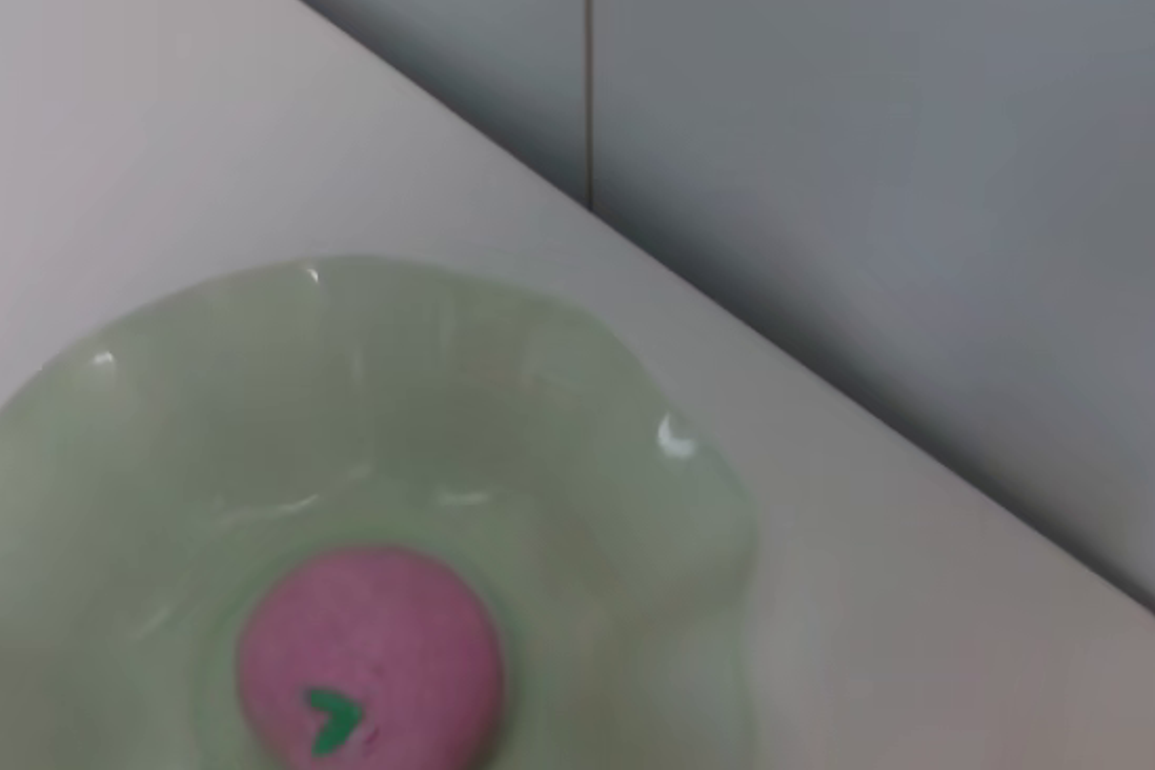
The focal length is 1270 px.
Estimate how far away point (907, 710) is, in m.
0.357
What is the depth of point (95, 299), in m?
0.432
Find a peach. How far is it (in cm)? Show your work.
Pixel: (371, 678)
Opposite edges: (284, 768), (467, 585)
Size in the image = √((467 − 284)² + (768 − 585)²) = 259 px
True size ≈ 6.3 cm
Distance from the camera = focal length × true size / size in the image = 1270 × 6.3 / 259 = 30.9 cm
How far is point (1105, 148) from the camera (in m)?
0.306
